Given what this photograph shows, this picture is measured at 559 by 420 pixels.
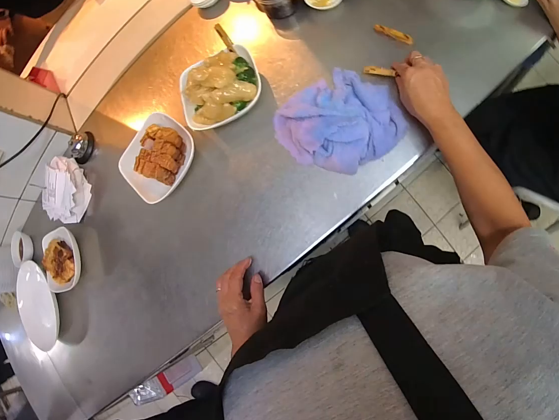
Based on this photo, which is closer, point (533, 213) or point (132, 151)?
point (132, 151)

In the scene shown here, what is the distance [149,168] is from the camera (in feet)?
1.699

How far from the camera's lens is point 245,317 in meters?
0.431

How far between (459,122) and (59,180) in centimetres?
77.4

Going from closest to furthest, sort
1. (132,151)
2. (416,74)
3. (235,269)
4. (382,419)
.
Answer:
(382,419)
(416,74)
(235,269)
(132,151)

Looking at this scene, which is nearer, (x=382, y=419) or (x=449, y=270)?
(x=382, y=419)

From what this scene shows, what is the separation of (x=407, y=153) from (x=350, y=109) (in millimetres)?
113

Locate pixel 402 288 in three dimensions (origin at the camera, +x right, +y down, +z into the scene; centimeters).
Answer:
(9.6, 6.1, 22.2)

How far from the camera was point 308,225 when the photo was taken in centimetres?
48.7

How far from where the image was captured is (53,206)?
0.579 m

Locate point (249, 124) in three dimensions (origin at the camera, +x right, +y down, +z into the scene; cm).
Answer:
(-5.4, -15.3, 53.4)

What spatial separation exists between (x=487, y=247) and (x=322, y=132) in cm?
29.1

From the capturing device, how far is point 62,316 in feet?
2.108

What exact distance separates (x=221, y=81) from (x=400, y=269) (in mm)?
394

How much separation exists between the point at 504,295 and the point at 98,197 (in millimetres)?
794

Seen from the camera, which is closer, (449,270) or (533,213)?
(449,270)

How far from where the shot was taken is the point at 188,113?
1.720 ft

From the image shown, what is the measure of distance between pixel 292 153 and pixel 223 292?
0.247 metres

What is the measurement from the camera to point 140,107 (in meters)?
0.617

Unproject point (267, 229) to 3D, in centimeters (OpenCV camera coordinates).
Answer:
(-2.0, 3.2, 50.8)

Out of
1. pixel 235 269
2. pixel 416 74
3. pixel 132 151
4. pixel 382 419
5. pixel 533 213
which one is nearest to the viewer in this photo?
pixel 382 419

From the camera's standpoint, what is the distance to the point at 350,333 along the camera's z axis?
0.716 ft

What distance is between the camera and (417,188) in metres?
1.186
